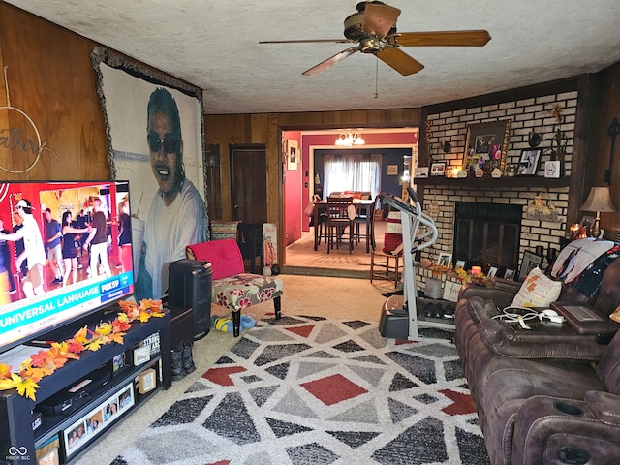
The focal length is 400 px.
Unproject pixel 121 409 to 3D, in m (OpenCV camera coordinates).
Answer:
(-1.07, 1.00, 2.29)

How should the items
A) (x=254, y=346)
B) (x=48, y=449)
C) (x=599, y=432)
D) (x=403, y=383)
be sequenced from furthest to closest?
1. (x=254, y=346)
2. (x=403, y=383)
3. (x=48, y=449)
4. (x=599, y=432)

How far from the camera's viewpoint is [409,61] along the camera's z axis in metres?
2.21

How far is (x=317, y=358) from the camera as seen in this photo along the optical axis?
3.15 metres

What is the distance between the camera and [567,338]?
7.18 feet

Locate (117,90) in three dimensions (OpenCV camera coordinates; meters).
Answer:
(-1.39, -1.02, 2.92)

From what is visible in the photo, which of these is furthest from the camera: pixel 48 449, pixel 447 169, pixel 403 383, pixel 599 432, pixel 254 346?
pixel 447 169

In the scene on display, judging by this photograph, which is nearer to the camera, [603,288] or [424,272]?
[603,288]

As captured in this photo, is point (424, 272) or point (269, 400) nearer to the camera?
point (269, 400)

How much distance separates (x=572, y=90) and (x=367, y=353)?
2929 millimetres

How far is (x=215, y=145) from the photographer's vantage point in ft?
19.6

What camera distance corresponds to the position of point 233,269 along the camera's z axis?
160 inches

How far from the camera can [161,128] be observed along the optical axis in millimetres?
3514

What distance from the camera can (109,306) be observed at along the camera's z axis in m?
2.61

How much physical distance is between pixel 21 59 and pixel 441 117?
4197 millimetres

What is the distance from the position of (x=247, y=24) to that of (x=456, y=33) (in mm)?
1205

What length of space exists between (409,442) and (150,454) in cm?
134

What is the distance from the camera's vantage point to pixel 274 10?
214 cm

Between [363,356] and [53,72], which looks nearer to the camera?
[53,72]

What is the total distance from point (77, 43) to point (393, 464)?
10.1ft

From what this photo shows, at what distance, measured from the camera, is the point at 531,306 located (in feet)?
8.96

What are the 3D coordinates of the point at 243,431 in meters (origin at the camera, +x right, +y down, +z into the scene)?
(-0.37, 1.10, 2.24)

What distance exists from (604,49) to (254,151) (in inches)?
166
